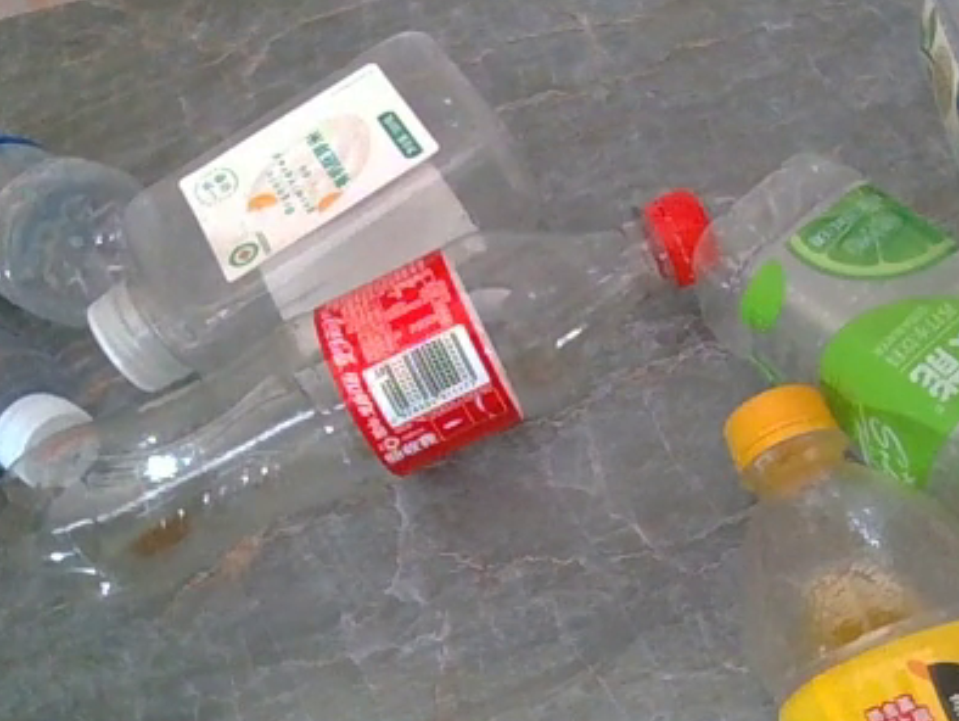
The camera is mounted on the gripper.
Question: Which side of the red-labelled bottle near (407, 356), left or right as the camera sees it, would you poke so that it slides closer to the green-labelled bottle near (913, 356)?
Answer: left

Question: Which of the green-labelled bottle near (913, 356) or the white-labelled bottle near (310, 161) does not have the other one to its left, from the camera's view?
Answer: the white-labelled bottle

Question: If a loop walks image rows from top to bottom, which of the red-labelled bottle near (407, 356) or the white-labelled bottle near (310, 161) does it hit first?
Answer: the white-labelled bottle

